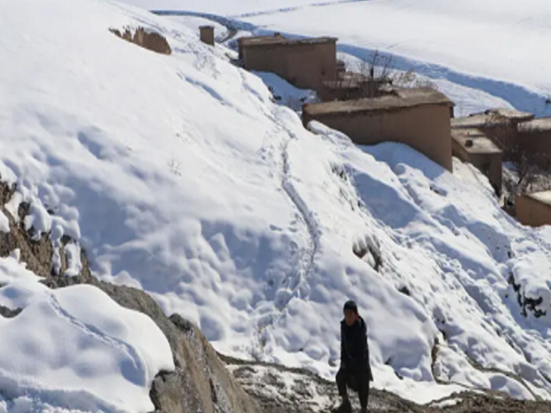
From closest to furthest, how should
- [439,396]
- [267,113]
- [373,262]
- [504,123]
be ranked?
1. [439,396]
2. [373,262]
3. [267,113]
4. [504,123]

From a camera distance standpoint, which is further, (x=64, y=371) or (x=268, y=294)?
(x=268, y=294)

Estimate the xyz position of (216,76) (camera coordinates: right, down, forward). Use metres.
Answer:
(-1.16, -2.58, 16.18)

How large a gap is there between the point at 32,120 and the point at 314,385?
486 cm

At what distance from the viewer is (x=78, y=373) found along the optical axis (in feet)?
13.8

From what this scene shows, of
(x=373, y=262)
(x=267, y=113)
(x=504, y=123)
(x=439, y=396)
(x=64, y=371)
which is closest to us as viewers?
(x=64, y=371)

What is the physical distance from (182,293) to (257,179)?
111 inches

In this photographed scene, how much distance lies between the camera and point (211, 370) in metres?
5.44

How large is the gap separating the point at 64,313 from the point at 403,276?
6.62 m

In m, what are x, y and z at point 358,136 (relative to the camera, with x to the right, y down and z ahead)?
(1.67, -1.39, 16.17)

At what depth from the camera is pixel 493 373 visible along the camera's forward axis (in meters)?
9.49

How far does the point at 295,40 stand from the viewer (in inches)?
1064

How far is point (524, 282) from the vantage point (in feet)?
41.0

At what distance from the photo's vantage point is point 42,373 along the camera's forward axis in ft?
13.7

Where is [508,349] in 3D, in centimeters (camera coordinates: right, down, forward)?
(303, 186, 1044)

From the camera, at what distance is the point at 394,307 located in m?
9.42

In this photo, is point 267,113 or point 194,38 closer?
point 267,113

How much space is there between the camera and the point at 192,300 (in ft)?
28.6

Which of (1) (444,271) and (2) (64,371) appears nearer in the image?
(2) (64,371)

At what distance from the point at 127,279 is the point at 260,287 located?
1510mm

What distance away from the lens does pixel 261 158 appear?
38.8 ft

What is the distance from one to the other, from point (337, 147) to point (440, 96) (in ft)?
11.9

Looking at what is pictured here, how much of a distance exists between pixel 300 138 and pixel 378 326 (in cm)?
530
